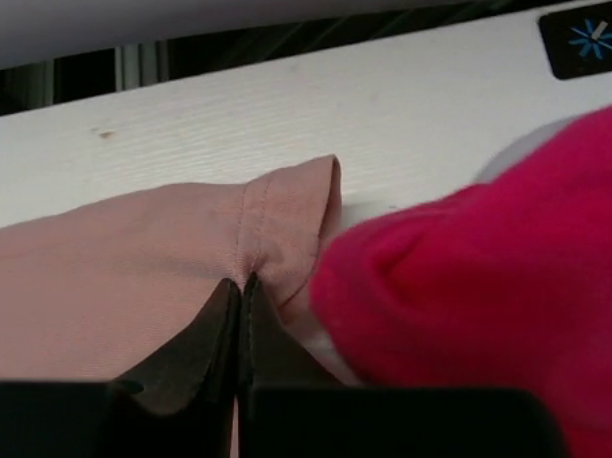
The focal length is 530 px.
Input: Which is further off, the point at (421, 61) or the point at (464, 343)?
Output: point at (421, 61)
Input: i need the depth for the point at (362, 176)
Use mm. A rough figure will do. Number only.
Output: 236
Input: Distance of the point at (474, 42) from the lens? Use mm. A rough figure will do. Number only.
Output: 247
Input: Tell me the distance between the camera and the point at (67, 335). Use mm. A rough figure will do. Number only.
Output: 223
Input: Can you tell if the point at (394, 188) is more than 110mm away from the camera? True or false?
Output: True.
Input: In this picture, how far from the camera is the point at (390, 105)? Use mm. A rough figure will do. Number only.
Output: 243
